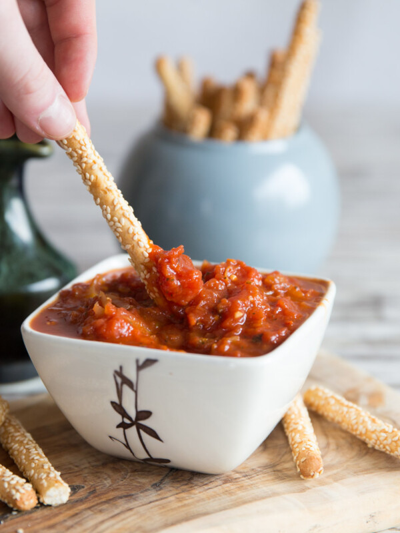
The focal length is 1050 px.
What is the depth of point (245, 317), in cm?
38.9
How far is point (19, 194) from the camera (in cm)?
49.9
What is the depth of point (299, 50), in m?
0.572
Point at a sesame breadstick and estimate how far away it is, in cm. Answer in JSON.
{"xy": [113, 206], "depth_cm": 40.0}
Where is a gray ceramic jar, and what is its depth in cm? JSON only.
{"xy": [237, 198], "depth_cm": 56.9}
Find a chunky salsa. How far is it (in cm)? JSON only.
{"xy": [191, 310], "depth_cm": 39.2}
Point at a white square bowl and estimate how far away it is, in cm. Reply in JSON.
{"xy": [174, 392], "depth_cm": 37.3}
